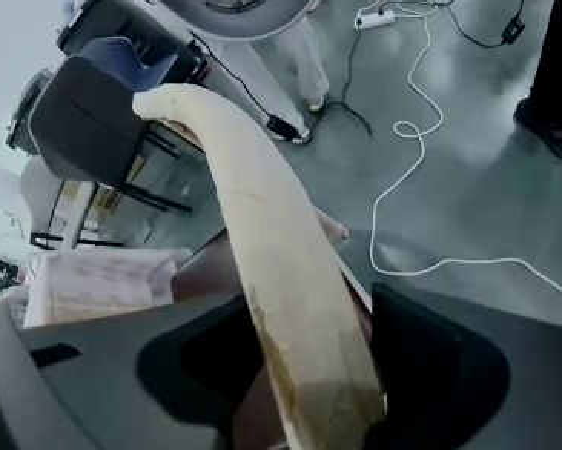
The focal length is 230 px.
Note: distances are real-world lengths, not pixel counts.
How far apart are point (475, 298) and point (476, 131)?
54.8 centimetres

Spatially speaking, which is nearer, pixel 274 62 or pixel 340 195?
pixel 340 195

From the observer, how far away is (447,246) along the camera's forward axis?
1.907ft

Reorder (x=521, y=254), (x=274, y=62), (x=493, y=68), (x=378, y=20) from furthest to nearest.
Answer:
(x=274, y=62) → (x=378, y=20) → (x=493, y=68) → (x=521, y=254)

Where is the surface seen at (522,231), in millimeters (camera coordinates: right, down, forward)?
(683, 58, 462)

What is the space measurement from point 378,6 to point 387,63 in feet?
1.844

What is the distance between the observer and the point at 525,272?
0.443 meters

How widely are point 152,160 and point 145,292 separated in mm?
1340

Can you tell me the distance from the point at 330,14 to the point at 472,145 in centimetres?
126.4

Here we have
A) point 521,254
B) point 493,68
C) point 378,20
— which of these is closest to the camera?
point 521,254

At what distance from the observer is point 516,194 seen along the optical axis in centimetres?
48.1

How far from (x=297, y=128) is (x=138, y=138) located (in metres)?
0.668

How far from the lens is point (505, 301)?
465 mm

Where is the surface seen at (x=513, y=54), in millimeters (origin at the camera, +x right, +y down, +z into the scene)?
(949, -663, 488)

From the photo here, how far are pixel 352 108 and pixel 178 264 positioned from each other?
871 mm

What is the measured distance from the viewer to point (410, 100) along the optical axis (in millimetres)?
715

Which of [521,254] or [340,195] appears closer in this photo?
[521,254]

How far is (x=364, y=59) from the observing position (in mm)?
868

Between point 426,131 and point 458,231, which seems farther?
point 426,131

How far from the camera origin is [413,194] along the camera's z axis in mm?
662

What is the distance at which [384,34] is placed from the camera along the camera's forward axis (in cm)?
83.8

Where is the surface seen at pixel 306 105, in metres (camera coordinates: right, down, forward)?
(0.105, -0.550, 0.971)

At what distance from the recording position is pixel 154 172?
1.569m
